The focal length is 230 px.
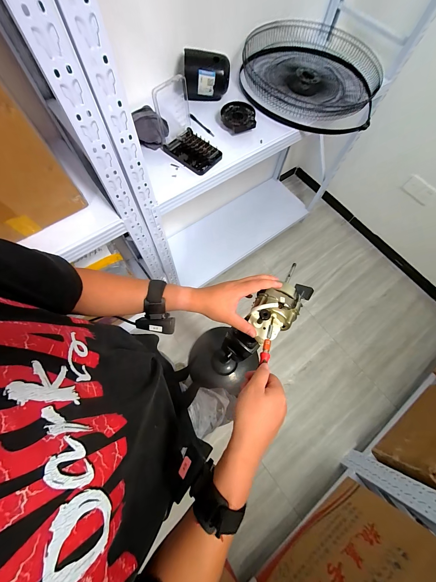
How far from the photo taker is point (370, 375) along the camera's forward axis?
142.7 cm

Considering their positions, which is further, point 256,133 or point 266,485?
point 266,485

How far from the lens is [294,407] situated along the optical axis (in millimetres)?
1311

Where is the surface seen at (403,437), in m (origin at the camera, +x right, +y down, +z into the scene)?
(0.862, 0.678, 1.053)

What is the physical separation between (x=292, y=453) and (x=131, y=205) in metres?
1.431

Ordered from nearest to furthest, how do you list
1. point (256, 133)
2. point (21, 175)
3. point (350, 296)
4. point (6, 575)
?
1. point (6, 575)
2. point (21, 175)
3. point (256, 133)
4. point (350, 296)

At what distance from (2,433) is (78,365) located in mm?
95

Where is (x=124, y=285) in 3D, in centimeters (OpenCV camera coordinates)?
(-15.9, -1.0, 38.6)

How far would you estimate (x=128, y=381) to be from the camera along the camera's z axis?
33.5cm

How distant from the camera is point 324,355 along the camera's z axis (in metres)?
1.420

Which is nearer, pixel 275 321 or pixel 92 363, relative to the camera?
pixel 92 363

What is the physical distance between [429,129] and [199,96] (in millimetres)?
1321

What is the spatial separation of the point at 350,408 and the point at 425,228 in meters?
1.295

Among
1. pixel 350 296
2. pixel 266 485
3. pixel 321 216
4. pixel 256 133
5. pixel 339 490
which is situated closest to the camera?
pixel 256 133

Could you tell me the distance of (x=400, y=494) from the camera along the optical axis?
33.76 inches

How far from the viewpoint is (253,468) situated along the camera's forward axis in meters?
0.269

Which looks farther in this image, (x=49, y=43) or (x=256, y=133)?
(x=256, y=133)

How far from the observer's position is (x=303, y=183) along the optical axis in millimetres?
1953

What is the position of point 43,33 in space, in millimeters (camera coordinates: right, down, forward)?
(-231, -340, 301)

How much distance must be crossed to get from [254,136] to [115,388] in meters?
0.852

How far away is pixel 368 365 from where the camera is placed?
144.3cm

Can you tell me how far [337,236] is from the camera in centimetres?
176.3

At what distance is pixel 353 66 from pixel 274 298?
124.2 centimetres
